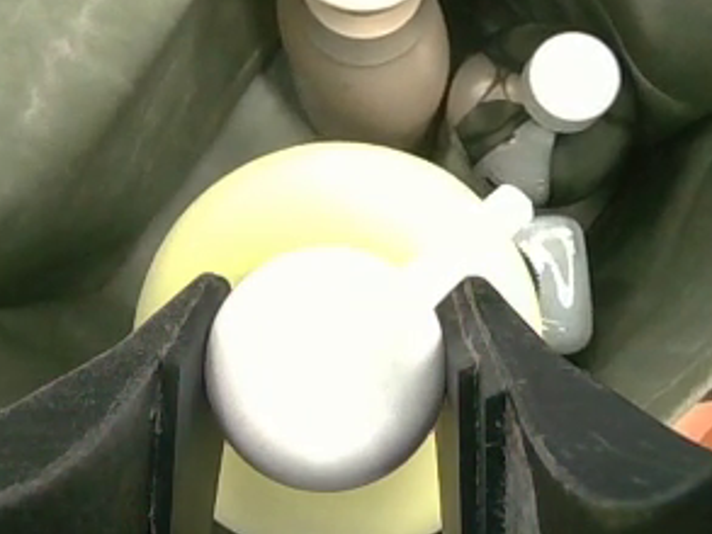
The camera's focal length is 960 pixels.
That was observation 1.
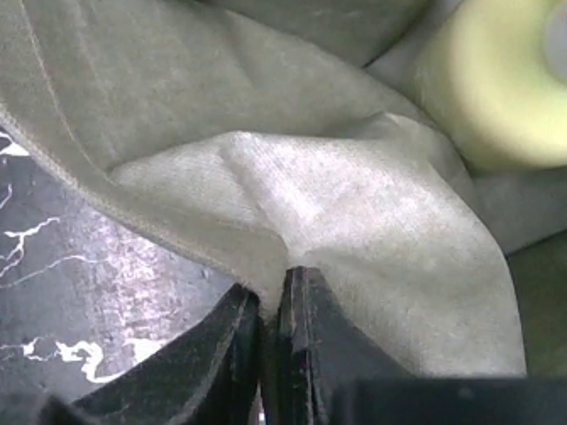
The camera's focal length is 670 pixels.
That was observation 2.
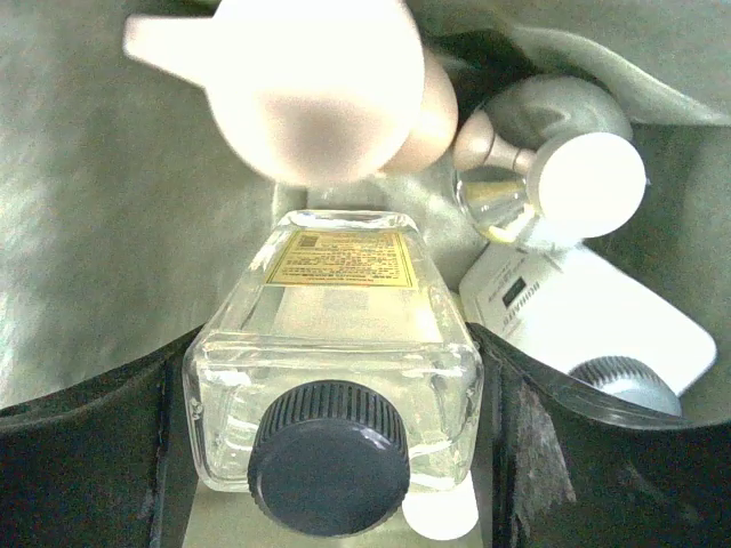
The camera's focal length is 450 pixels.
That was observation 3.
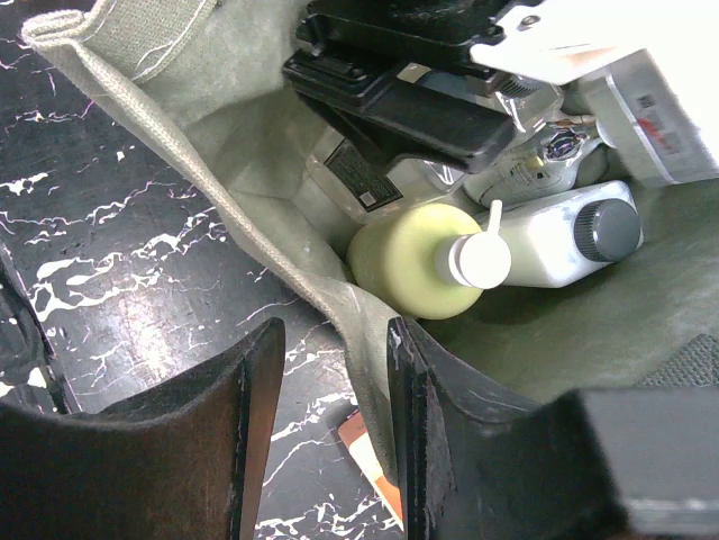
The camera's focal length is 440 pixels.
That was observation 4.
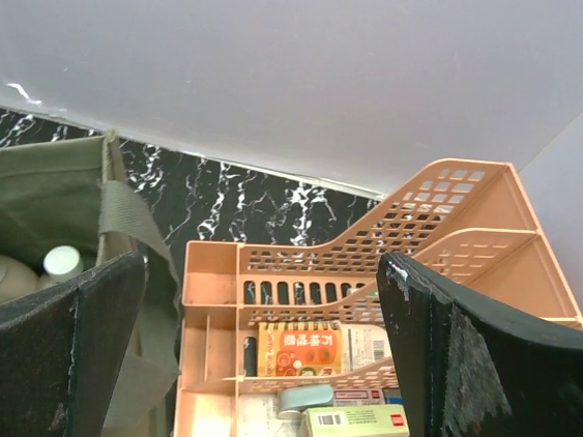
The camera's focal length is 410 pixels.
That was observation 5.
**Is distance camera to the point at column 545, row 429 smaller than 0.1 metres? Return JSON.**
{"answer": true}

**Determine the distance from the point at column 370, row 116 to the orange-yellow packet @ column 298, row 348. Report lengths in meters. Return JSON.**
{"answer_m": 0.349}

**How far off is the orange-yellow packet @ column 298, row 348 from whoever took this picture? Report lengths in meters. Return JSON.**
{"answer_m": 0.501}

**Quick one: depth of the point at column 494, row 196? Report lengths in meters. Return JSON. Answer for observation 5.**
{"answer_m": 0.422}

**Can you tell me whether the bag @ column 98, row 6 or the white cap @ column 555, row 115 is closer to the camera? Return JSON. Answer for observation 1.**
{"answer": "bag"}

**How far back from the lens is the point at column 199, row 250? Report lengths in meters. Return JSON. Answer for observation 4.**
{"answer_m": 0.353}

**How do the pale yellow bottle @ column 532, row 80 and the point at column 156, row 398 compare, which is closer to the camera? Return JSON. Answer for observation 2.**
{"answer": "point at column 156, row 398"}

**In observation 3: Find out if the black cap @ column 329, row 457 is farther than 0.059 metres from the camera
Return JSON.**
{"answer": true}

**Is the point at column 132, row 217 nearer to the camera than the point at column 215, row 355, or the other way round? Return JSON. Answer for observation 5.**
{"answer": "point at column 132, row 217"}

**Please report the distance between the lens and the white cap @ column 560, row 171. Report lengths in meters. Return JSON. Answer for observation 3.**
{"answer_m": 0.133}

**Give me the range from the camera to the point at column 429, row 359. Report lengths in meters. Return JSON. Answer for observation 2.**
{"answer_m": 0.137}

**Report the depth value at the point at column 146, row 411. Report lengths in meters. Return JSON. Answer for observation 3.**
{"answer_m": 0.086}

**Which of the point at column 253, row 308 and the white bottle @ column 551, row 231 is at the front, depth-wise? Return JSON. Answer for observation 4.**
{"answer": "white bottle @ column 551, row 231"}

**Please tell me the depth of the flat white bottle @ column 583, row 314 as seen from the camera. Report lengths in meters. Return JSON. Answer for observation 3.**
{"answer_m": 0.159}

